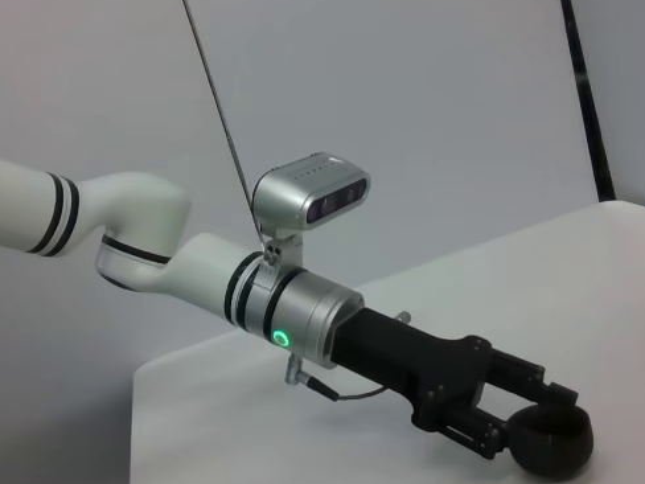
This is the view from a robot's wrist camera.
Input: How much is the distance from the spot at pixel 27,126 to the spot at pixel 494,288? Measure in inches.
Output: 19.5 inches
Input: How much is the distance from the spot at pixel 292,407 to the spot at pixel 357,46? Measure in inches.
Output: 15.7 inches
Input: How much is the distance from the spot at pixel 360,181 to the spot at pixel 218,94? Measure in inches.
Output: 12.2 inches
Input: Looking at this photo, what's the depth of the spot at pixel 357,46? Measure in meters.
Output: 0.862 meters
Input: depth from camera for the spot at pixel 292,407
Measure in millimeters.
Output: 686 millimeters
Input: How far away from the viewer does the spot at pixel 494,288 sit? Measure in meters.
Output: 0.814 meters
